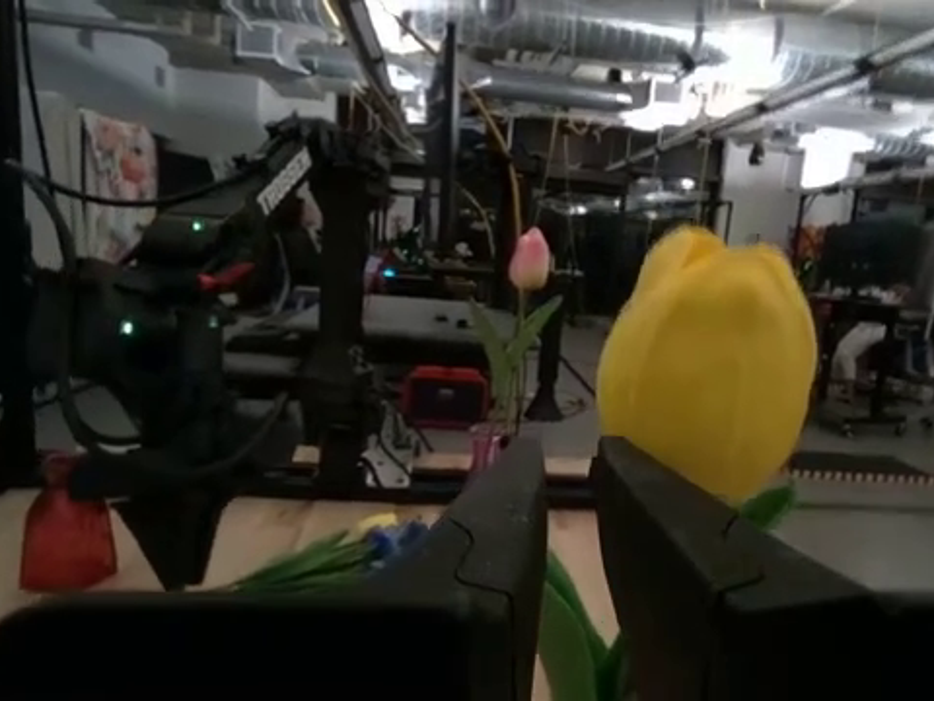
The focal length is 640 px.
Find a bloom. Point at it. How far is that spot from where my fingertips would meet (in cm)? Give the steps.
Where the fingertips would meet: pixel (575, 461), depth ≈ 10.9 cm
Bloom: pixel (532, 256), depth ≈ 50.4 cm
Forward = object depth - fingertip depth = 50.4 - 10.9 = 39.5 cm
Right of the fingertips ≈ 0.4 cm
Down from the fingertips ≈ -9.6 cm
Total distance = √(forward² + right² + down²) = √(39.5² + 0.4² + (-9.6)²) = 40.7 cm
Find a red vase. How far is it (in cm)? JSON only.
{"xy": [69, 561], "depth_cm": 51.4}
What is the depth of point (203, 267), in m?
0.442
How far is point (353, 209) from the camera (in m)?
0.677
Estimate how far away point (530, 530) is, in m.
0.072
